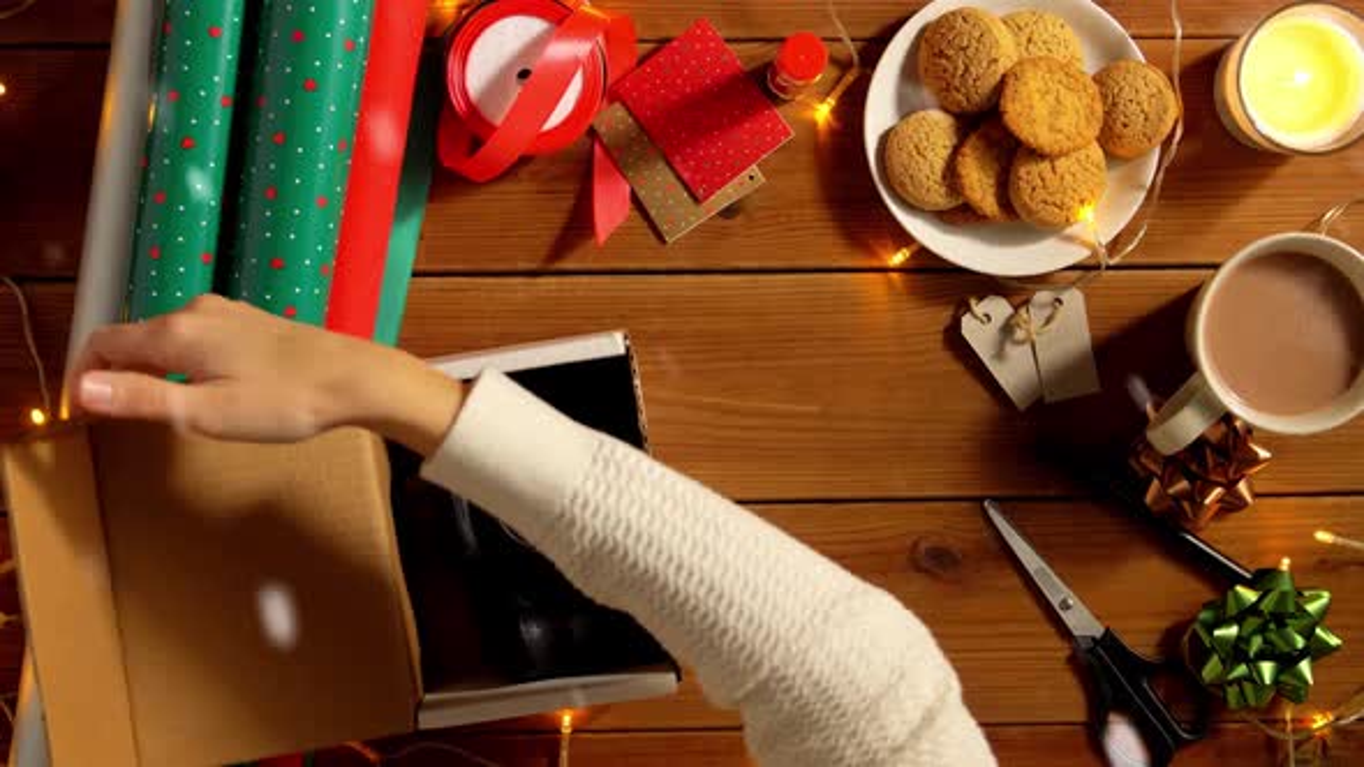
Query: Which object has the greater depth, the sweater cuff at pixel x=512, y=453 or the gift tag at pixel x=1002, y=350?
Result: gift tag
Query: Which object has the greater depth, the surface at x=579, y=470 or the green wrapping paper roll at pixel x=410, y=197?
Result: green wrapping paper roll at pixel x=410, y=197
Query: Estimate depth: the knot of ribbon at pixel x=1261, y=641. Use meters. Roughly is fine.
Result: 0.95
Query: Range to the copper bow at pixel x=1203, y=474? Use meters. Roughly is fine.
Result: 0.95
